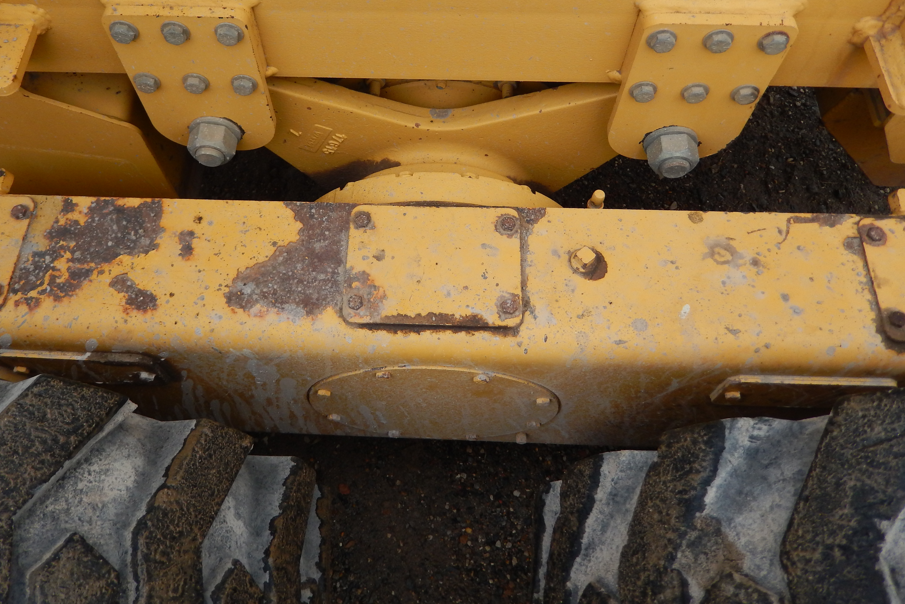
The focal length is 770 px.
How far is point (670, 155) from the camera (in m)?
1.028
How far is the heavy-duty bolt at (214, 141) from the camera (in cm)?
108.0
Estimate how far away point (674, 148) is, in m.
1.028
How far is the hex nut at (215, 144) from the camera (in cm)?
108.0
